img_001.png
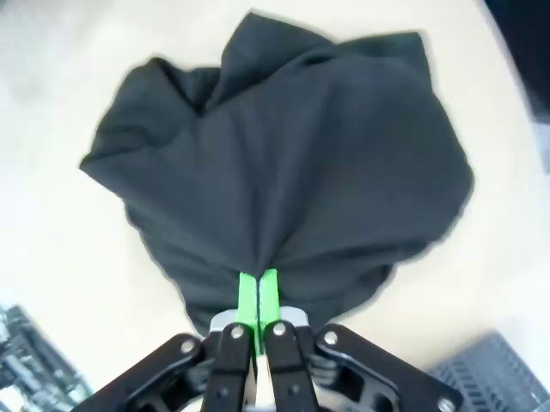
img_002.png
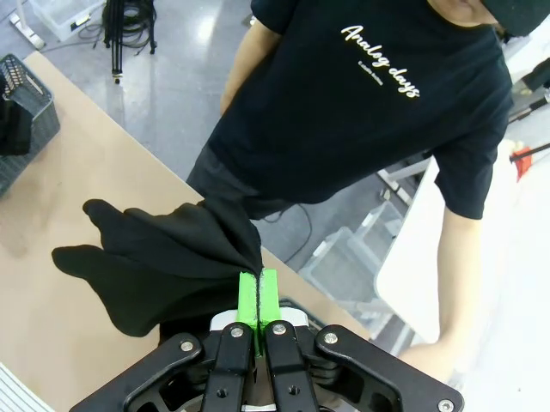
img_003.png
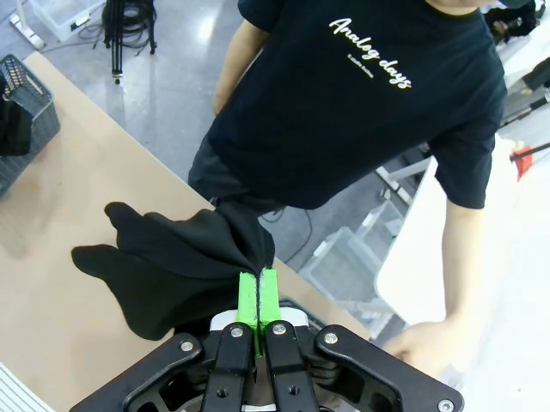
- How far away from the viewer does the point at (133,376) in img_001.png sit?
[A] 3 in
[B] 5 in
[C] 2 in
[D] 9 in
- A
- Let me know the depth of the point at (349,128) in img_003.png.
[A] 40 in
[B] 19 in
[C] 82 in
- B
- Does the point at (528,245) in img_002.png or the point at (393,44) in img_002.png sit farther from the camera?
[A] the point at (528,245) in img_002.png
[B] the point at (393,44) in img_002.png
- A
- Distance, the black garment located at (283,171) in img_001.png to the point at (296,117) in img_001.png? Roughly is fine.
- 1 in
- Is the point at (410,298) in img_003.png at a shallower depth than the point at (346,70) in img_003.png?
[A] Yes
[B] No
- B
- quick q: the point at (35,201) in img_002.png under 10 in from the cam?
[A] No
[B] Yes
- A
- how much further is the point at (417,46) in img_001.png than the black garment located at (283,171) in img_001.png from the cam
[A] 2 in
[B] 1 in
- B
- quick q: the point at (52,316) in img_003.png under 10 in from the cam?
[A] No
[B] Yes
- A
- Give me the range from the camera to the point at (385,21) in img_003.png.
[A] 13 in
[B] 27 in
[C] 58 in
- A
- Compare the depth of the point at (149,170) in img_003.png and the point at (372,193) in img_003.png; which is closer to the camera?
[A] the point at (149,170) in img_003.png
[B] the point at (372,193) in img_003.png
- A
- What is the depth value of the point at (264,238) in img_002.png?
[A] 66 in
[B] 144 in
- A
